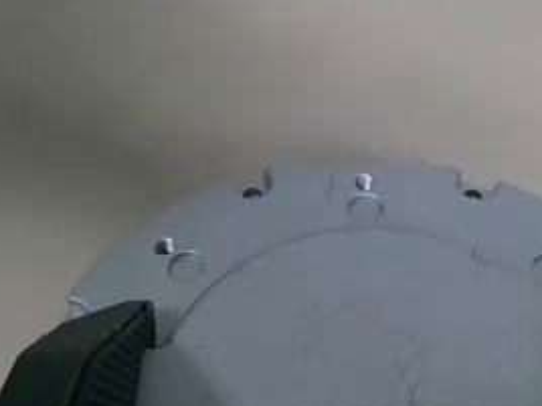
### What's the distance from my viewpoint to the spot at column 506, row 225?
10.6cm

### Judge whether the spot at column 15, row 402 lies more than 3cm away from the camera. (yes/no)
Yes

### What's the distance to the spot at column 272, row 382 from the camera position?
9.1cm

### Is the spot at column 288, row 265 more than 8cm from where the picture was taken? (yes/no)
Yes

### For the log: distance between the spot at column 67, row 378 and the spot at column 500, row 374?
4.8cm

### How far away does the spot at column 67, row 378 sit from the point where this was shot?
7.5cm

